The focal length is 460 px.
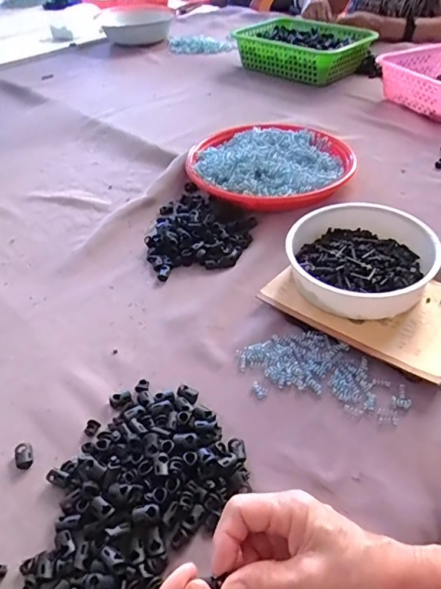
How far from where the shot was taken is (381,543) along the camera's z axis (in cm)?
27.2

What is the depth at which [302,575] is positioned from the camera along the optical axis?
260 millimetres

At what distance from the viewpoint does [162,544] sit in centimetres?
33.5

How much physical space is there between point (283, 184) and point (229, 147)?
13.4cm

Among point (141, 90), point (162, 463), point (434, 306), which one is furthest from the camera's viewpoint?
point (141, 90)

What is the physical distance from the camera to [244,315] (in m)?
0.517

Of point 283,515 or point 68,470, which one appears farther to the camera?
point 68,470

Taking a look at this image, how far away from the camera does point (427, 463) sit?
0.381 meters

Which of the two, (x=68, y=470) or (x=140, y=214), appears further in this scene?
(x=140, y=214)

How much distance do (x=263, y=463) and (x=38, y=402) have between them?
0.724ft

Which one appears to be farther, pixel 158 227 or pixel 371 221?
pixel 158 227

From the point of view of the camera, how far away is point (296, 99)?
968mm

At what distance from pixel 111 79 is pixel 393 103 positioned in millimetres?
639

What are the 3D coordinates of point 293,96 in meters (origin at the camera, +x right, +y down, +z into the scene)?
(0.156, -0.423, 0.982)

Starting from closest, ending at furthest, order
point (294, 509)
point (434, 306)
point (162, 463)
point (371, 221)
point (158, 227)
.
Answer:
point (294, 509), point (162, 463), point (434, 306), point (371, 221), point (158, 227)

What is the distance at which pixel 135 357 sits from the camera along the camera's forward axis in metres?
0.480

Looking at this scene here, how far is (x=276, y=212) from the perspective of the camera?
632mm

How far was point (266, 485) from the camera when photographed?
0.373 m

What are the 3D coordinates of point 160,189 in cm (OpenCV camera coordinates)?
(-9.2, -16.0, 69.8)

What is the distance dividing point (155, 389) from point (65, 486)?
0.378 feet

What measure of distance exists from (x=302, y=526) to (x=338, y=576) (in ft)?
0.102

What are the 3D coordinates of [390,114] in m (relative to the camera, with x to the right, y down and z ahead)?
(0.331, -0.351, 0.895)

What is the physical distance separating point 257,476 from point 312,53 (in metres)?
0.877
